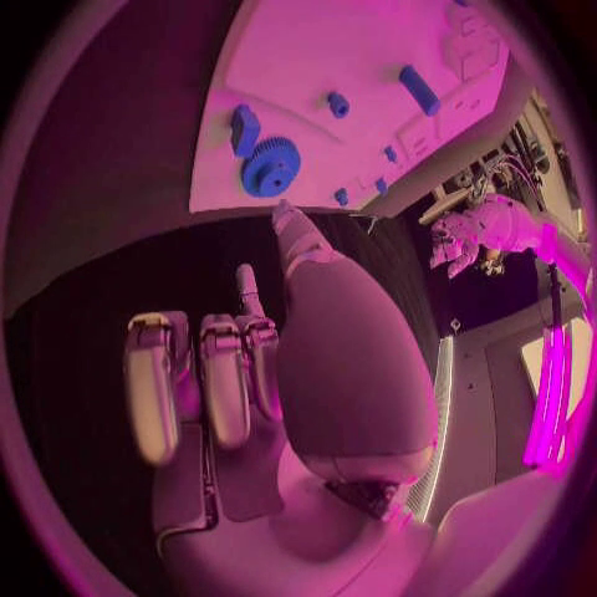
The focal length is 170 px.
Compute the depth of point (345, 202) in camera coordinates. Answer: 263 mm
Is the gap between the camera and point (207, 169) smaller than 76 mm? (yes/no) Answer: no
What is the depth value of point (210, 210)? Answer: 165 mm
If you measured straight from point (210, 210) to point (240, 200) with a ruler, what would you get? Answer: 35 mm
How distant is point (338, 177) from point (207, 169)? Answer: 185 mm
